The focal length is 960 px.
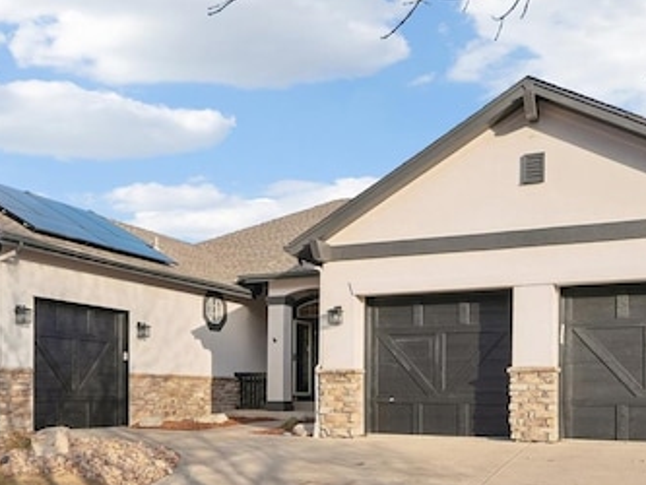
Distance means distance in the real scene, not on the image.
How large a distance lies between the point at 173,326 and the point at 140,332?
4.76 feet

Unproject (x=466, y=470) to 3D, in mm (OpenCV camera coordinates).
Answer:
(1667, 2651, 11187)

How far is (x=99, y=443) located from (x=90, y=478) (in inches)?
62.4

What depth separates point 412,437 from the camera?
14.9 metres

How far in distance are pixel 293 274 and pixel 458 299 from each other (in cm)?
735

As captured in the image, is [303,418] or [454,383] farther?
[303,418]

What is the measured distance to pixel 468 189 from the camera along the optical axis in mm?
15050

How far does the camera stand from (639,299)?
13.8 metres

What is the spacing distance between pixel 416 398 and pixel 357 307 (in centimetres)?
174

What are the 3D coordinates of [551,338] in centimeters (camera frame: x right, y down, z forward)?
(332, 139, 1397)

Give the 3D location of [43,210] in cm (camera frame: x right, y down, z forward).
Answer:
(-568, -65, 1933)

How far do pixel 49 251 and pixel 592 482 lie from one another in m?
10.1

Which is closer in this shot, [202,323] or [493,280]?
[493,280]

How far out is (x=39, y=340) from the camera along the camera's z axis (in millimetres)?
16795

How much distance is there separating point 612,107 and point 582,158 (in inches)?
35.8

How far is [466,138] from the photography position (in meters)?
15.1

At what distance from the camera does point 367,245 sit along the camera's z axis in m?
15.6

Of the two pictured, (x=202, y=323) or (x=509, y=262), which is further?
(x=202, y=323)

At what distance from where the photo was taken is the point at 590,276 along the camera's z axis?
13.8m

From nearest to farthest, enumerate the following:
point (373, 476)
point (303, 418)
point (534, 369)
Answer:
point (373, 476), point (534, 369), point (303, 418)

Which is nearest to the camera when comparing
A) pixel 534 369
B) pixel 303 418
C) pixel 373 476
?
pixel 373 476

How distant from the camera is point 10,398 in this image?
626 inches

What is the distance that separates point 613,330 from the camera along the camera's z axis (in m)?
13.8
